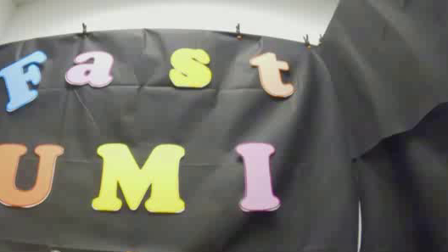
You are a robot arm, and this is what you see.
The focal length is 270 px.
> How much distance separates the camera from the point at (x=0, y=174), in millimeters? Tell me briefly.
Somewhere near 813 mm.
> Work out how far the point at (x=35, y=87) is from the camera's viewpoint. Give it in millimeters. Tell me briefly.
1062 mm.
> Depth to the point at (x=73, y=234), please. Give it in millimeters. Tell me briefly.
Close to 772 mm.
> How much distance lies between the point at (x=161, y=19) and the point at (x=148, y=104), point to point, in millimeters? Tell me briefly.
Around 748 mm, point to point.
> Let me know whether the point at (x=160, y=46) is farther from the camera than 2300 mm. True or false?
false
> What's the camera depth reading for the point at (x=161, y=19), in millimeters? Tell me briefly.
Around 1484 mm.
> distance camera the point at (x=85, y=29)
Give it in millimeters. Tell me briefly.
Estimated at 1328 mm.
